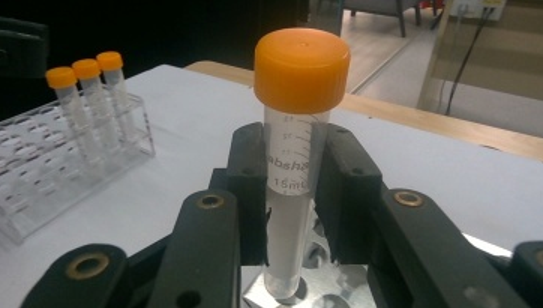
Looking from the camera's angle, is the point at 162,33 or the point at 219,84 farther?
the point at 162,33

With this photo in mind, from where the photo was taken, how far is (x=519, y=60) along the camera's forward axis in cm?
124.2

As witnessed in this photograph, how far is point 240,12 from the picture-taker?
53.53 inches

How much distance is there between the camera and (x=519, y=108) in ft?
6.211

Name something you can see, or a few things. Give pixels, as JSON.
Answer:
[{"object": "orange-capped tube", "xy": [294, 155]}, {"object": "clear rack", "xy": [39, 170]}]

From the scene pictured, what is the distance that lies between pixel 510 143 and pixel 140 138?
1.525ft

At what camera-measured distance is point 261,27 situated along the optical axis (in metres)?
1.444

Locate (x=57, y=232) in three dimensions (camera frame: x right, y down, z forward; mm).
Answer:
(-189, 69, 283)

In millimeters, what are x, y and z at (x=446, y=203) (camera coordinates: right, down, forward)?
(168, 48, 315)

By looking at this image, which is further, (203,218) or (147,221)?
(147,221)

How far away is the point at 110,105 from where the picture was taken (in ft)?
1.047

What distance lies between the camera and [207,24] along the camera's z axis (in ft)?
4.257

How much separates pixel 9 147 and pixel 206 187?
171 mm

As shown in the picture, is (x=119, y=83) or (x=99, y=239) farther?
(x=119, y=83)

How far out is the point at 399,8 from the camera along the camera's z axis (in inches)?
121.31

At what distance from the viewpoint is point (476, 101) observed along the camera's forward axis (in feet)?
6.435

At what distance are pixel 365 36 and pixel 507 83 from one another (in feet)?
6.854

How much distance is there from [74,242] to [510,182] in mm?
425
